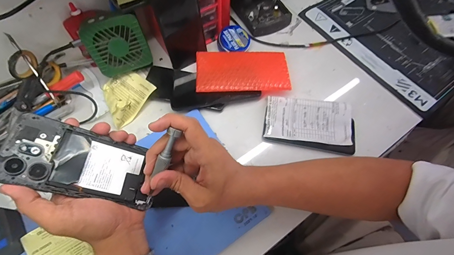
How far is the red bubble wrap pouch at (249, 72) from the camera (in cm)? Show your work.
Opposite edges: (196, 72), (289, 72)
Physical span ≈ 17.6 cm
Apparent span = 289 - 196 = 93 px
Focal length ≈ 250 px
Distance from the camera = focal length · physical span / apparent span = 250 · 17.6 / 93 = 47.3 cm
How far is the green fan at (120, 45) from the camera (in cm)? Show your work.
Opposite edges: (103, 14), (126, 73)
Physical span ≈ 11.4 cm
Apparent span = √((126 - 103)² + (73 - 14)²) = 63 px
Distance from the camera = focal length · physical span / apparent span = 250 · 11.4 / 63 = 45.2 cm
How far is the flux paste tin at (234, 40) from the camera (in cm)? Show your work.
Opposite edges: (217, 39), (250, 39)
Physical span ≈ 6.9 cm
Apparent span = 250 - 217 = 33 px
Distance from the camera = focal length · physical span / apparent span = 250 · 6.9 / 33 = 52.3 cm
